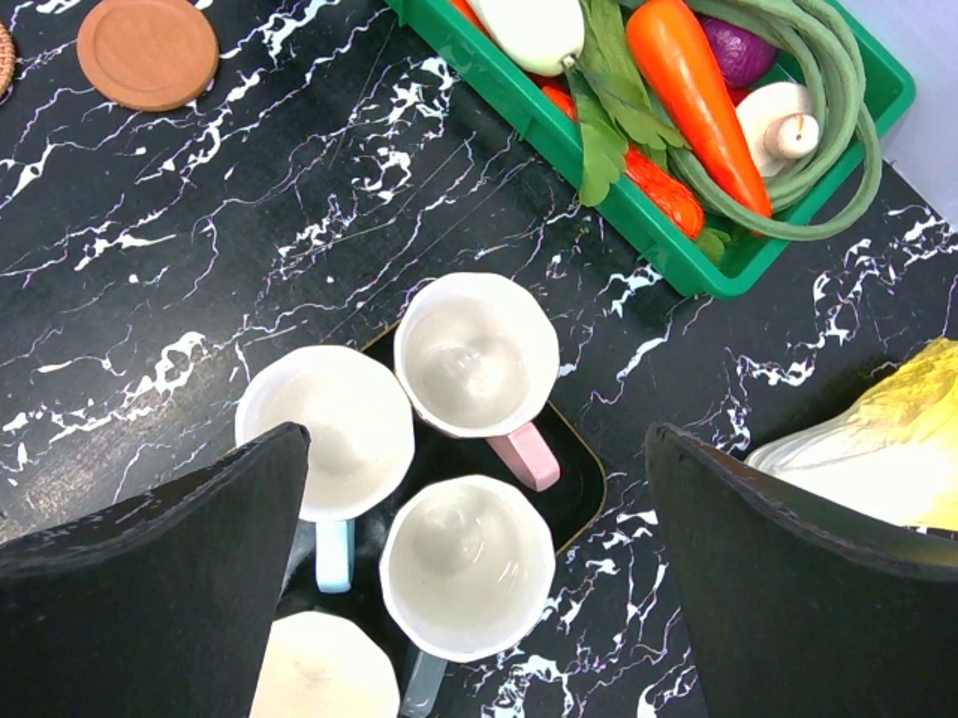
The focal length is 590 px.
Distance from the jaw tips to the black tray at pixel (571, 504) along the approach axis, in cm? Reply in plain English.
To be level with the black tray at pixel (571, 504), the gripper must still advance 10.3 cm.
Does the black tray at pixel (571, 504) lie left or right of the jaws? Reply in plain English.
The side of the gripper that the black tray at pixel (571, 504) is on is the right.
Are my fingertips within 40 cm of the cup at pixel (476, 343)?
yes
